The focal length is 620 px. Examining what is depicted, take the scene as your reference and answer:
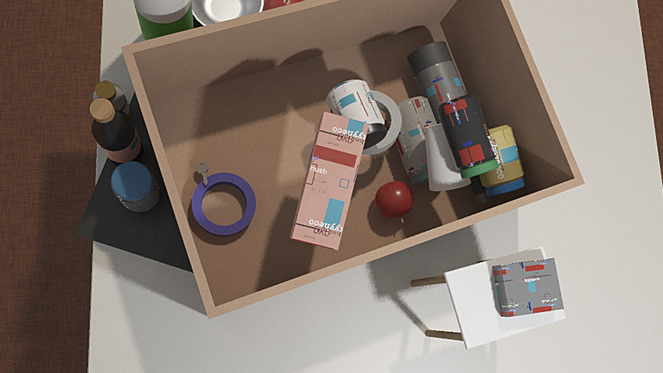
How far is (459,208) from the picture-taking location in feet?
3.768

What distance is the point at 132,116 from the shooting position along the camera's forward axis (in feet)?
3.533

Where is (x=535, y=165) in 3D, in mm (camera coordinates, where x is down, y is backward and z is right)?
(-35, -1053, 345)

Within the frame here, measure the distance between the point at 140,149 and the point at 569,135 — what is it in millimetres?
812

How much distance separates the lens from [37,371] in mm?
1526

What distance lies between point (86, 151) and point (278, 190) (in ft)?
2.602

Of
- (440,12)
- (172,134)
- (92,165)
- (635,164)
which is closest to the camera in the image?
(172,134)

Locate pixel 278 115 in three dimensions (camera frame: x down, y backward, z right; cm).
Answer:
(-12.8, -112.1, -9.5)

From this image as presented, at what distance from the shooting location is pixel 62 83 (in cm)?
167.2

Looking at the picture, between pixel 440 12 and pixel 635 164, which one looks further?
pixel 635 164

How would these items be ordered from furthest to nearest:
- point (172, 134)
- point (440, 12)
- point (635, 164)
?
point (635, 164)
point (440, 12)
point (172, 134)

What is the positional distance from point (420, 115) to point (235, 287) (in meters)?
0.433

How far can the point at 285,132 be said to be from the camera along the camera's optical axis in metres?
1.117

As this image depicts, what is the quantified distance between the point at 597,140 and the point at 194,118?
782 millimetres

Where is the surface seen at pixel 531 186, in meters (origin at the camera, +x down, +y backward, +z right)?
(-0.001, -1.084, 0.349)

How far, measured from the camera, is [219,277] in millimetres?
1048

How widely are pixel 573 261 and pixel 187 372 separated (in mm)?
730

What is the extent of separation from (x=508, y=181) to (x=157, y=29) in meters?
0.623

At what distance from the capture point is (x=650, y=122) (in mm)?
1265

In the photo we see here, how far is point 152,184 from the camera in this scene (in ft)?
3.157

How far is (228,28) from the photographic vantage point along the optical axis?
907mm

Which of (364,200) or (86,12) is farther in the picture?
(86,12)

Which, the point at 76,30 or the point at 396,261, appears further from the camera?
the point at 76,30
